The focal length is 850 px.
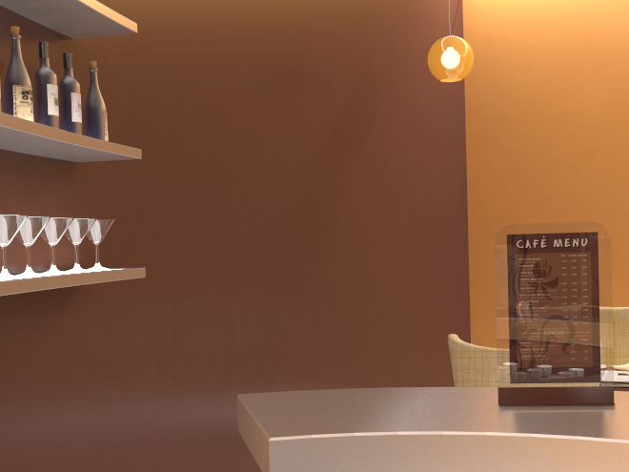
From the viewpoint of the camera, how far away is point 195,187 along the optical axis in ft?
13.1

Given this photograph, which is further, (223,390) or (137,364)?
(223,390)

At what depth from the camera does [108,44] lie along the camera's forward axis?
10.9 feet

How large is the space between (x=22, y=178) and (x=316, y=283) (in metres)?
2.60

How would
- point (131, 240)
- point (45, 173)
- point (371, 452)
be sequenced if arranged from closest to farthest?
point (371, 452), point (45, 173), point (131, 240)

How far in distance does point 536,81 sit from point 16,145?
4.84 meters

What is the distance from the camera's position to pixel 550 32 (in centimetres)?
644

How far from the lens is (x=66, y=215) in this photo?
2.99 metres

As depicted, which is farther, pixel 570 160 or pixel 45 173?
pixel 570 160

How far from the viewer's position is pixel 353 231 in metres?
5.50

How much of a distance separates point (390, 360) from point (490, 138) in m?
2.06

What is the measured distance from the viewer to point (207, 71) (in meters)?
4.13

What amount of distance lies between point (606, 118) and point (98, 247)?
174 inches

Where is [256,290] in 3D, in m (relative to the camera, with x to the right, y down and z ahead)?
(-0.31, 0.29, 4.51)

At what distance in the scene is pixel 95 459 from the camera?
10.3ft

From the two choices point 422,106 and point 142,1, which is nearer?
point 142,1

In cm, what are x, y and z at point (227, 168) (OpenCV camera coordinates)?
(-44, -34, 427)

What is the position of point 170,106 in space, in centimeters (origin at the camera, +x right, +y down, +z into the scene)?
(-64, -58, 380)

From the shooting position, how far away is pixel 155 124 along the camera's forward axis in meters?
3.68

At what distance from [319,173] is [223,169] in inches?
41.2

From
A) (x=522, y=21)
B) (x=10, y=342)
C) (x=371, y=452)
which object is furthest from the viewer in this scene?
(x=522, y=21)

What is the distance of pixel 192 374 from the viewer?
391 cm

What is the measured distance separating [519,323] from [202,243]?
2.34 meters
